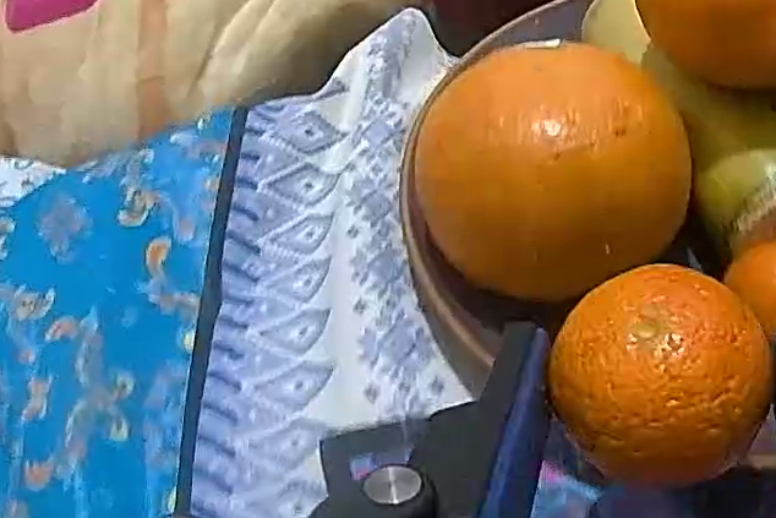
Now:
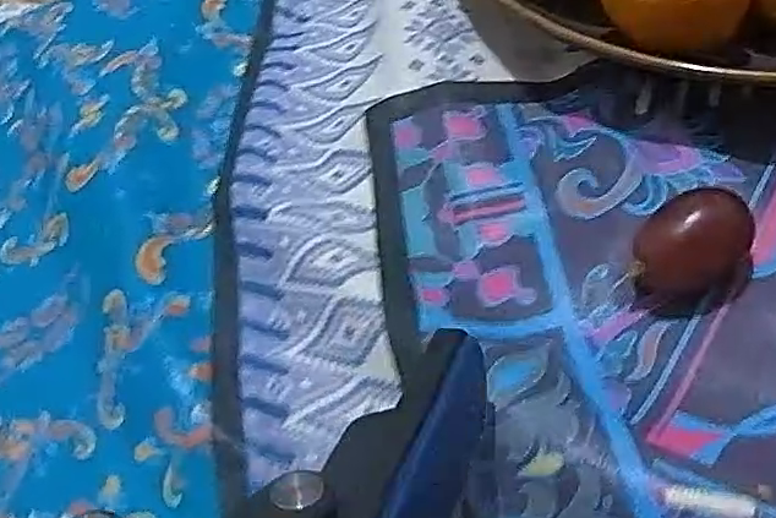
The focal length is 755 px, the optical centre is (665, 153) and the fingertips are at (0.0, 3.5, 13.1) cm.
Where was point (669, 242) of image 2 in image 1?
out of view
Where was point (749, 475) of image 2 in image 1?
out of view
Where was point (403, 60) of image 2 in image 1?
[357, 385]
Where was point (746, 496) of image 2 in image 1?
out of view
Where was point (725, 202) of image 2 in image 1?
out of view
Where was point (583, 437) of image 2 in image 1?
out of view
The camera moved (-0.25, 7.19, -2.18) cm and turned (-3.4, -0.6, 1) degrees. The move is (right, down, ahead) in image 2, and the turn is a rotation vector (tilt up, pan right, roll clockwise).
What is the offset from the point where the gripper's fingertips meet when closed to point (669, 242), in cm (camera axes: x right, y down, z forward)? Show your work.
Same point in image 1: out of view, so can't triangulate
Depth by eye ≈ 14.9 cm
Right of the camera = (x - centre x) · depth / focal length = (669 - 665) · 14.9 / 755 = 0.1 cm
Down from the camera = (y - centre y) · depth / focal length = (242 - 153) · 14.9 / 755 = 1.8 cm
Offset = (right, down, depth) - fingertips = (0.1, 1.8, 14.9) - (0.0, 3.5, 13.1) = (0.1, -1.7, 1.8) cm
Would the fingertips close on that exact spot? no
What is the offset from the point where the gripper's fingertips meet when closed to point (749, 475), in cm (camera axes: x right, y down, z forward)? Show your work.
Same point in image 1: out of view, so can't triangulate
Depth by eye ≈ 12.4 cm
Right of the camera ≈ 1.5 cm
Down from the camera ≈ 5.7 cm
Offset = (right, down, depth) - fingertips = (1.5, 5.7, 12.4) - (0.0, 3.5, 13.1) = (1.5, 2.2, -0.7) cm
Would the fingertips close on that exact spot? no
